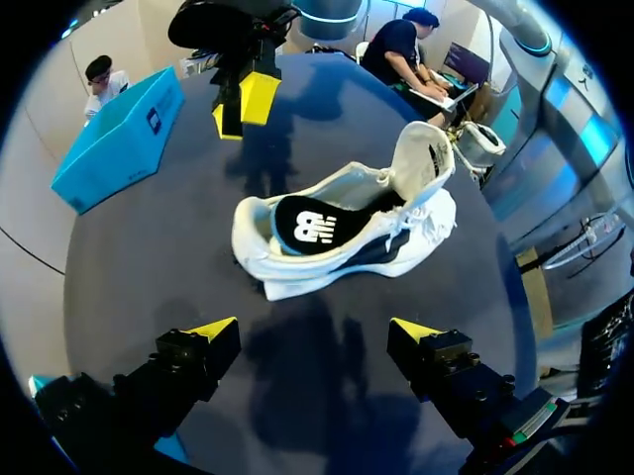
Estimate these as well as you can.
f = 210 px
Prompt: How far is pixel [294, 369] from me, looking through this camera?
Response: 205 millimeters

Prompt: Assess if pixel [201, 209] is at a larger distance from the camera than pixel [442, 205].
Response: yes

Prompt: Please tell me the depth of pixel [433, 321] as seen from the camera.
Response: 232 millimeters

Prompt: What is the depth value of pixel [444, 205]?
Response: 229 millimeters

